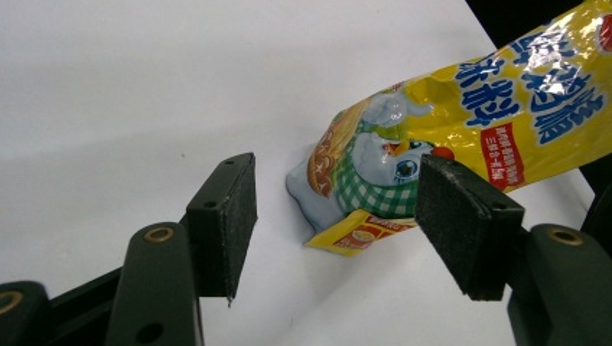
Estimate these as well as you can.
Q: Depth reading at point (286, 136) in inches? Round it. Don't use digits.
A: Nine inches.
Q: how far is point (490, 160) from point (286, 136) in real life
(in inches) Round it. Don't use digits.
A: Five inches.
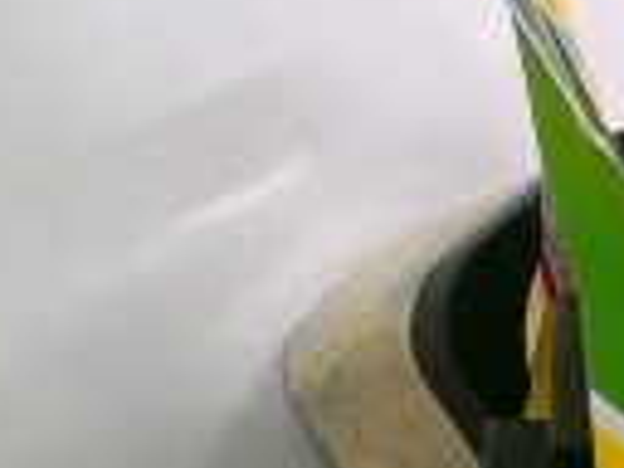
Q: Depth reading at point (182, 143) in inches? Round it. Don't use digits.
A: Ten inches.
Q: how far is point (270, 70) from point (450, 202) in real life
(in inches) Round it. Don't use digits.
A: Two inches.
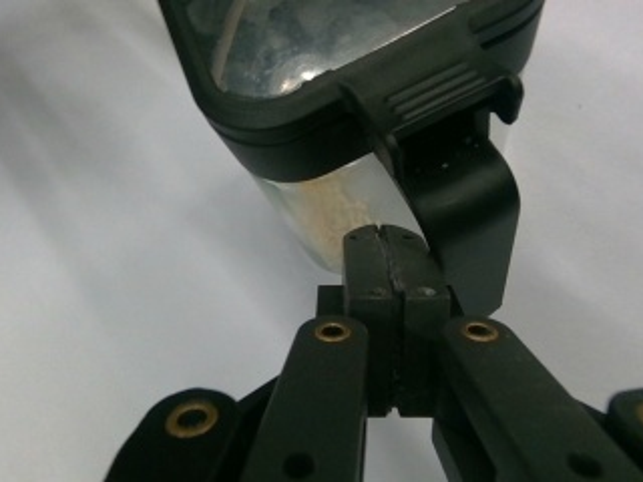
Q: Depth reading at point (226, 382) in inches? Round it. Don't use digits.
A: Six inches.
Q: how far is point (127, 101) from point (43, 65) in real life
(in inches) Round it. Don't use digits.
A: Three inches.
